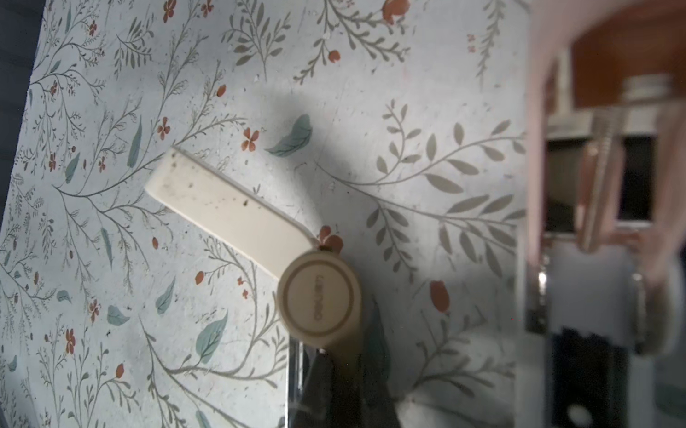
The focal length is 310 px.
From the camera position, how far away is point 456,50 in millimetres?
103

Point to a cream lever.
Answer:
[231,207]

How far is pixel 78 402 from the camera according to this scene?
0.238 metres

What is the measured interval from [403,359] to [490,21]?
4.34 inches

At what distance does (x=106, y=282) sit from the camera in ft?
0.744

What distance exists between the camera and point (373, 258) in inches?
4.61

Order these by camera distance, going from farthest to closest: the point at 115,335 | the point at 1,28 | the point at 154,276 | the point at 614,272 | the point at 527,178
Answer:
1. the point at 1,28
2. the point at 115,335
3. the point at 154,276
4. the point at 527,178
5. the point at 614,272

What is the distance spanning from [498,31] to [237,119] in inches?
4.91

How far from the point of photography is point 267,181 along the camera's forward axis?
14.8 centimetres

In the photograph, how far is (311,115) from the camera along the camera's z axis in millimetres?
135

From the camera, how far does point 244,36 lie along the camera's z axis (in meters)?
0.162

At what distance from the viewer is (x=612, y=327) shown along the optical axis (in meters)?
0.065

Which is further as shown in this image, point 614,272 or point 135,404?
point 135,404

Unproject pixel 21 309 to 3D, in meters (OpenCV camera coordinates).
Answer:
(-0.321, 0.089, 0.318)

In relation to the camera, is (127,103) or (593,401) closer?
(593,401)

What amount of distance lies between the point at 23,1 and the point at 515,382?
0.600 m

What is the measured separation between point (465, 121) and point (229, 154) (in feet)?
0.389

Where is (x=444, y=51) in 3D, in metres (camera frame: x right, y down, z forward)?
(0.036, -0.054, 0.105)
